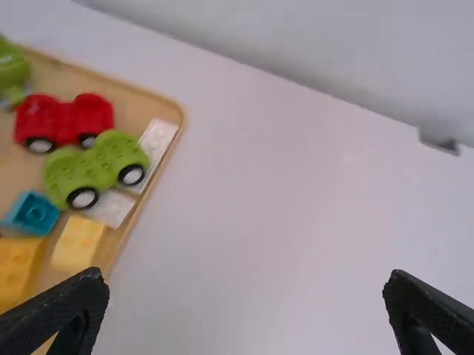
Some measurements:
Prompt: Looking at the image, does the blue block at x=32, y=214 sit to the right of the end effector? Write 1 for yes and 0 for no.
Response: 0

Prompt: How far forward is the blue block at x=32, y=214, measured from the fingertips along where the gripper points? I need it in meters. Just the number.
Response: 0.146

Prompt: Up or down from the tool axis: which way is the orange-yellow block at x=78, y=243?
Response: down

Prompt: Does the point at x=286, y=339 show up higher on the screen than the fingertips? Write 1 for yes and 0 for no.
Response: 0

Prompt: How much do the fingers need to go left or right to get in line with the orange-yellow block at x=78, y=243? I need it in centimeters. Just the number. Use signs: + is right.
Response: -14.5

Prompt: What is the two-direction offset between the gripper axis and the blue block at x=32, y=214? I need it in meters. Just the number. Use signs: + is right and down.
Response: [-0.190, 0.068]

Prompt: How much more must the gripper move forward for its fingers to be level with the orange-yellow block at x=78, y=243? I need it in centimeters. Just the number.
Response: 13.1

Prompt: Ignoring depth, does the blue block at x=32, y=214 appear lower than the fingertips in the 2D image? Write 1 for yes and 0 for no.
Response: 0

